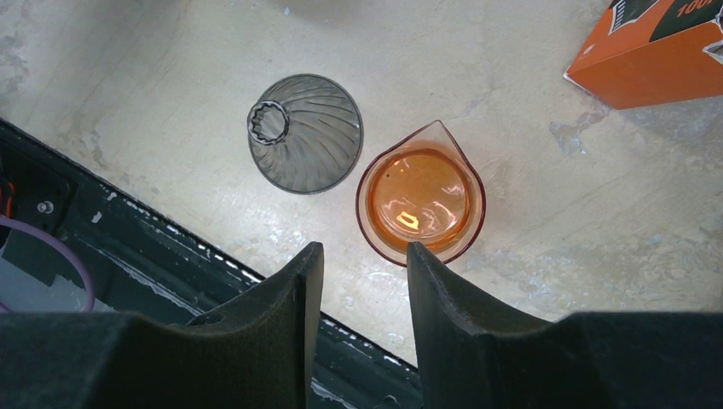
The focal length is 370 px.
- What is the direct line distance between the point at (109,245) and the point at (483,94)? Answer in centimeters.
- 39.8 cm
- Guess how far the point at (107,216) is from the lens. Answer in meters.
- 0.379 m
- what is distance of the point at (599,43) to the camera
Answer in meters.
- 0.268 m
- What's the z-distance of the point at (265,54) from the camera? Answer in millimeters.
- 341 mm
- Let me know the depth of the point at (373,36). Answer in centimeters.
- 32.5 cm
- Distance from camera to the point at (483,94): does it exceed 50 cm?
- No
